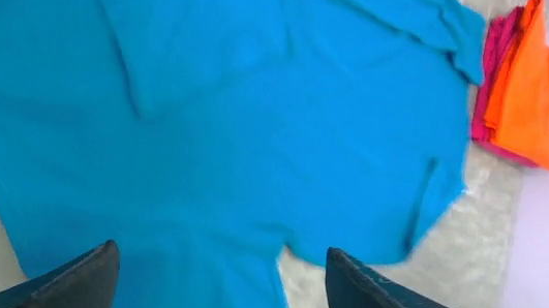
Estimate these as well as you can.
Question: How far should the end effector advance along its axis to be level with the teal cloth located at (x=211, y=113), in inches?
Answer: 7.3 inches

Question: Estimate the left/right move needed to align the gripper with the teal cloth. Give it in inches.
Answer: Left 0.7 inches

